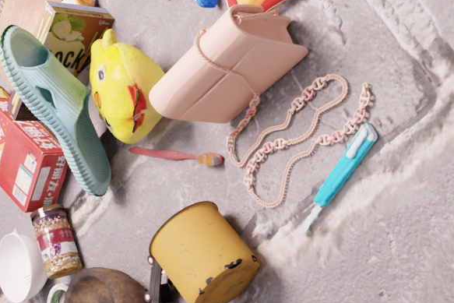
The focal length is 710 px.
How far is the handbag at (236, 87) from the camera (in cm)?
77.2
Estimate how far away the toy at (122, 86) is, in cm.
96.3
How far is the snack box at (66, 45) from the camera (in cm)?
105.7
